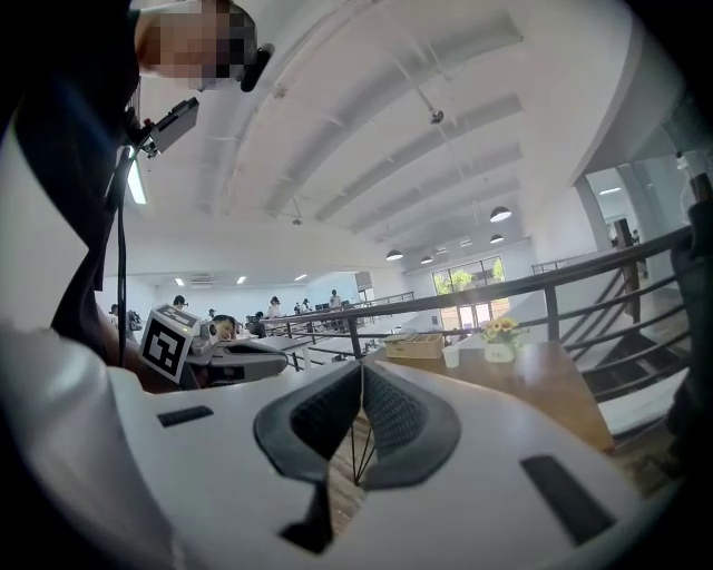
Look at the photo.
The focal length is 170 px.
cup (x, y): (x=452, y=356)
